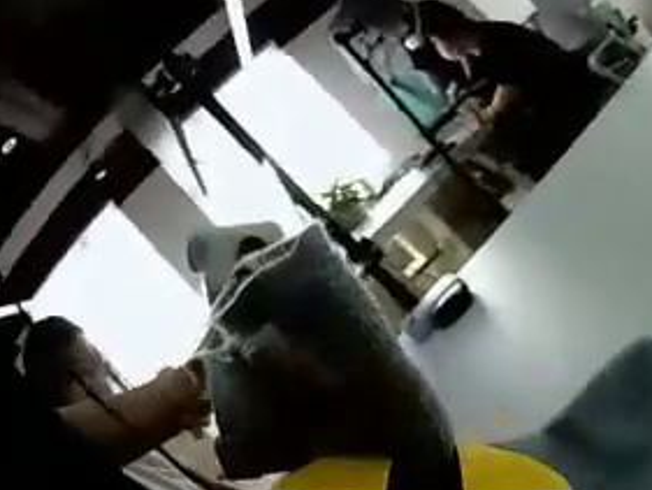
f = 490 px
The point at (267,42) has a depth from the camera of 4.55 m.
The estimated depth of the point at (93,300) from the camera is 4.48 m.
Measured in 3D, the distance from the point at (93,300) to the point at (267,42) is 3.05 m.
